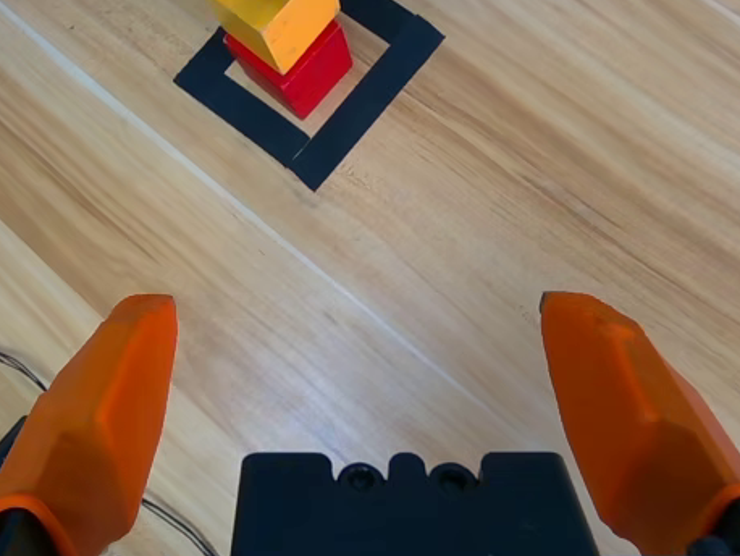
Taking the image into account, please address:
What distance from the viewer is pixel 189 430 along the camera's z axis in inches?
12.11

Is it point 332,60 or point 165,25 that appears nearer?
point 332,60

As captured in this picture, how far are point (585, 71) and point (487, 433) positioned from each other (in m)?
0.179

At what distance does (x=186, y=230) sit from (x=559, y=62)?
8.00 inches

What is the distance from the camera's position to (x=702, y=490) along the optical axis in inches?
3.79

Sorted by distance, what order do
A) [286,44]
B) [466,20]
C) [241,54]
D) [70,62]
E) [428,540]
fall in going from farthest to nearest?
[70,62], [466,20], [241,54], [286,44], [428,540]

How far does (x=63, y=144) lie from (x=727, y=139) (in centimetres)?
33.4

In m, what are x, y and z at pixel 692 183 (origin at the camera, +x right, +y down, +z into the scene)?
(0.148, -0.043, 0.297)

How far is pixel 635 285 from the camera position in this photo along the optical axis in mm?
294

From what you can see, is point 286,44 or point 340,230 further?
point 340,230

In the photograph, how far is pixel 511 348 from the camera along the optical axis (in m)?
0.297

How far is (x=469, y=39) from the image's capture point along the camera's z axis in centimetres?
31.9

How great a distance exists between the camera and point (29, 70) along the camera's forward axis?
0.345m

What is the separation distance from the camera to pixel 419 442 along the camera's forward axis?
0.969 ft

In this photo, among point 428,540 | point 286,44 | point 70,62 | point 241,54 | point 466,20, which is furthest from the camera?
point 70,62

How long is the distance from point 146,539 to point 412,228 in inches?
7.87

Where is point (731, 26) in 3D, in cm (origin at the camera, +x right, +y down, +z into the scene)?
(16.9, -11.8, 30.5)

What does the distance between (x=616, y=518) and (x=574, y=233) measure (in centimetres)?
20.4

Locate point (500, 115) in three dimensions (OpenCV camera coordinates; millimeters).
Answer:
(63, -79, 312)

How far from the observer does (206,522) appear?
0.301 meters

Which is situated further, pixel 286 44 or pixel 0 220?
pixel 0 220

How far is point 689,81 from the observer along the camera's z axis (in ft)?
0.997

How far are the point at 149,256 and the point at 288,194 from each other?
0.079 m
